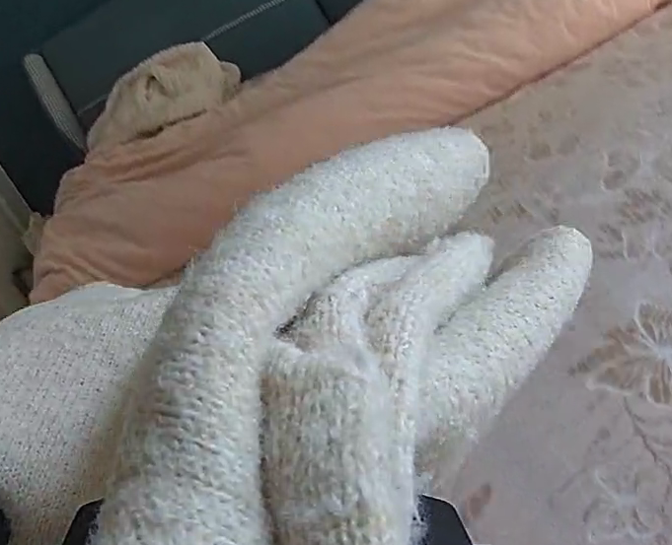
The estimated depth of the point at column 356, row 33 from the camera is 1.41 m.
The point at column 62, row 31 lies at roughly 1.84 m from the camera.
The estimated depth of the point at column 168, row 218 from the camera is 1.15 m.
